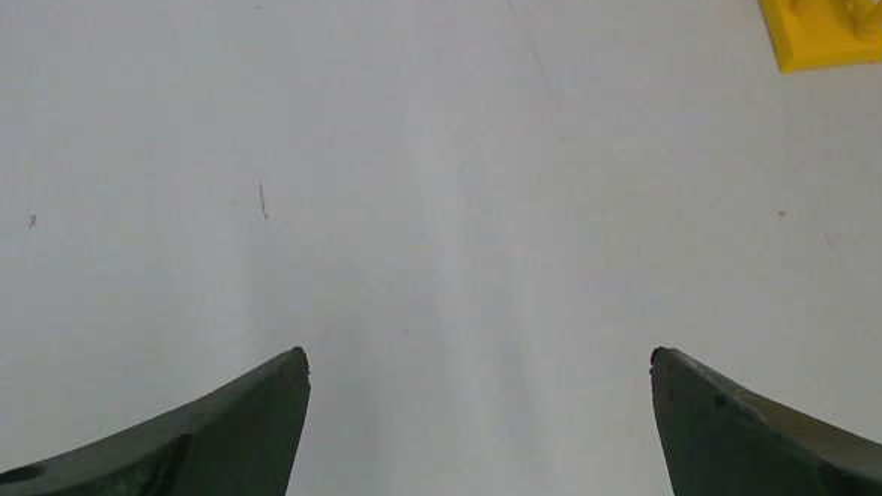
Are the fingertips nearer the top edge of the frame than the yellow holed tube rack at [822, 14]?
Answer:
no
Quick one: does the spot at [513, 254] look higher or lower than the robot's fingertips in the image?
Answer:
higher
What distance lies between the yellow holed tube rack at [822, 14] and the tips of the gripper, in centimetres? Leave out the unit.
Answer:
41.4
